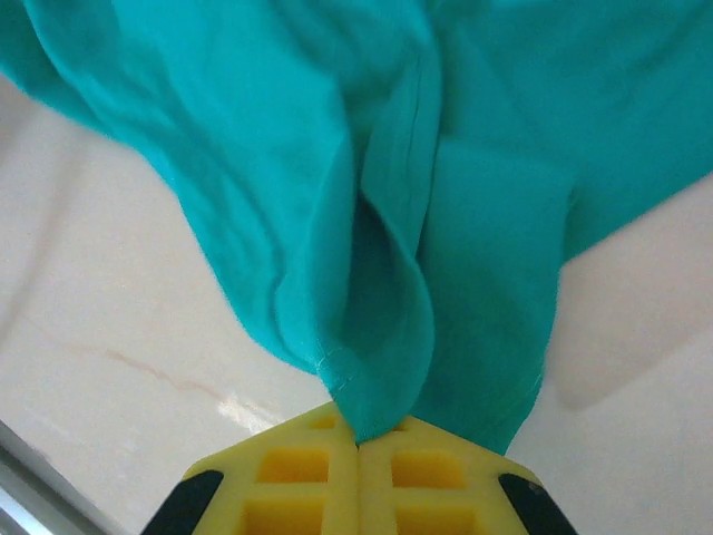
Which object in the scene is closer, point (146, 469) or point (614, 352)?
point (614, 352)

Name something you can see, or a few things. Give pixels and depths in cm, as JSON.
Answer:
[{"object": "t-shirt", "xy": [446, 167], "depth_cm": 16.2}]

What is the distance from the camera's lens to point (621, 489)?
141mm

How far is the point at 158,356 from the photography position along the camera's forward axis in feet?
0.68

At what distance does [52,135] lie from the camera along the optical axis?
0.26 metres

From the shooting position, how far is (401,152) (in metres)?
0.17

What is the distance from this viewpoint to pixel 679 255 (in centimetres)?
14.5

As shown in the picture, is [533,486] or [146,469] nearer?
[533,486]

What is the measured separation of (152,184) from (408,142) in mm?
139

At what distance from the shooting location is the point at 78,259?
23.4 centimetres

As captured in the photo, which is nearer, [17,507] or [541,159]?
[541,159]

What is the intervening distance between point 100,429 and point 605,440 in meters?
0.22

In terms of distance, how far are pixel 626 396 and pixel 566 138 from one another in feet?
0.30

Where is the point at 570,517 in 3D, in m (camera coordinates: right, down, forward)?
(0.072, 0.083, 0.144)

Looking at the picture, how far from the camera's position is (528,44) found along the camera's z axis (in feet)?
0.53

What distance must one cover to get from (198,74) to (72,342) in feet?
0.50

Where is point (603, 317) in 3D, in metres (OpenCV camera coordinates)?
(0.086, 0.017, 0.150)

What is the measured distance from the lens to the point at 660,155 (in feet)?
0.48
